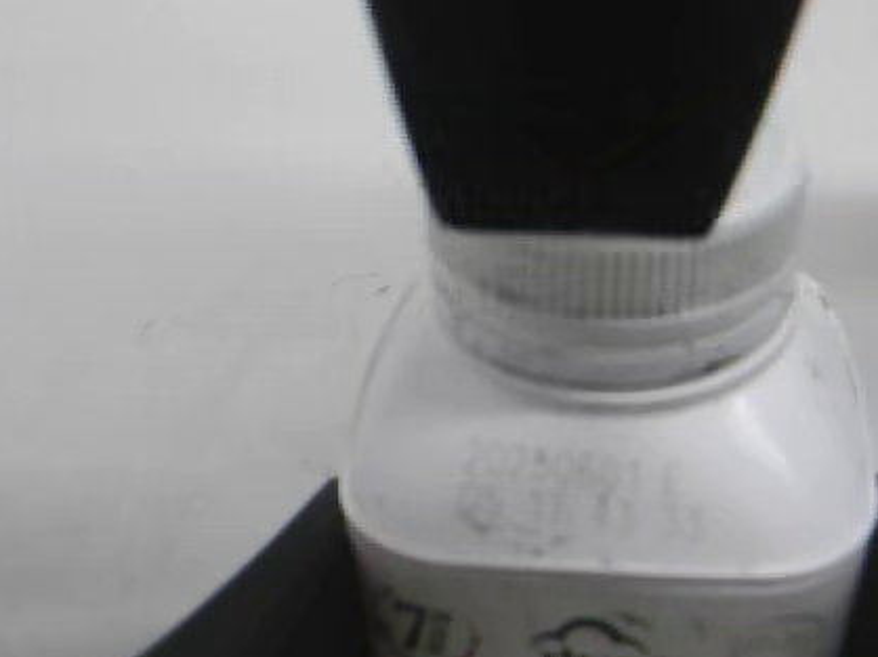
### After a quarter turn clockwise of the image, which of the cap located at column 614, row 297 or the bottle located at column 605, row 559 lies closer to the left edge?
the bottle

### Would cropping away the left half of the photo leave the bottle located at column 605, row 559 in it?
yes

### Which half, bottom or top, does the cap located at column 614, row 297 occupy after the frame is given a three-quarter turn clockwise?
top

